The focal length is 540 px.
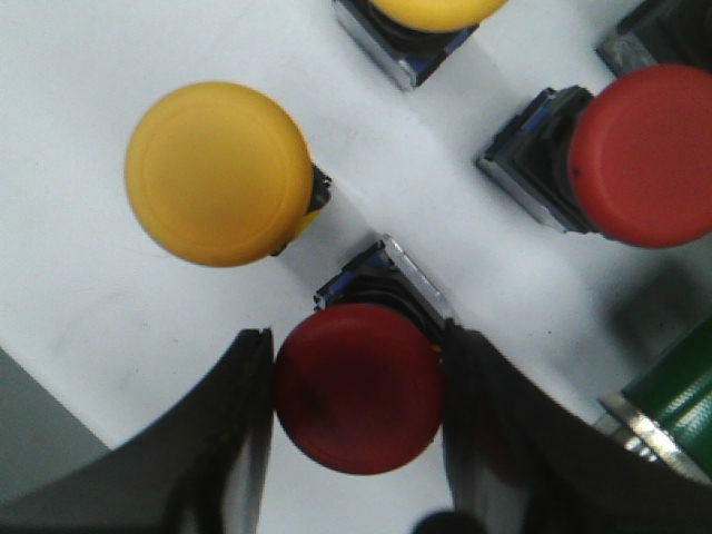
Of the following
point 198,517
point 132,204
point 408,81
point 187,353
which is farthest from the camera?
point 187,353

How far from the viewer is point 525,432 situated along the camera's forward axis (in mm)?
78

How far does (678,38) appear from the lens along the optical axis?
0.148m

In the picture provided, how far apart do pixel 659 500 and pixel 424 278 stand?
0.115m

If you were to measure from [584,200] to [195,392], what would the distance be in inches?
3.40

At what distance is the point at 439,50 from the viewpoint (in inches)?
6.06

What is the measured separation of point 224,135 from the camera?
4.32 inches

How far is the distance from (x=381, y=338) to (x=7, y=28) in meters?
0.160

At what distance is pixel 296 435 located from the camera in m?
0.117

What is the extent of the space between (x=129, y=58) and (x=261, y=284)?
8.6 centimetres

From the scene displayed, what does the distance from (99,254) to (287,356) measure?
0.335 ft

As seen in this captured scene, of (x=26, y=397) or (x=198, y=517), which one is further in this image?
(x=26, y=397)

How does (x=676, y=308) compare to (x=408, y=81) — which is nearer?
(x=408, y=81)

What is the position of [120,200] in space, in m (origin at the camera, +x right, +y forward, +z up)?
(-0.079, 0.184, 0.014)

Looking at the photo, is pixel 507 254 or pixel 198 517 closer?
pixel 198 517

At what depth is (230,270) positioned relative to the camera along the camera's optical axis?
0.618 ft

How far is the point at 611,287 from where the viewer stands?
0.636ft

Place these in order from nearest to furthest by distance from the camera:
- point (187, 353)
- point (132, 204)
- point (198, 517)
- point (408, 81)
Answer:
1. point (198, 517)
2. point (132, 204)
3. point (408, 81)
4. point (187, 353)

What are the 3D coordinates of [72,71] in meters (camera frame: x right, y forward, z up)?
(-0.092, 0.179, 0.055)

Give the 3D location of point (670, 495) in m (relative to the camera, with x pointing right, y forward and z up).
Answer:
(0.035, 0.062, -0.028)

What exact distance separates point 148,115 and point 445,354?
0.269 feet

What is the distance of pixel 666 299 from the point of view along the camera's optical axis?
195mm

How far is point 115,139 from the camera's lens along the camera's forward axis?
18.2cm
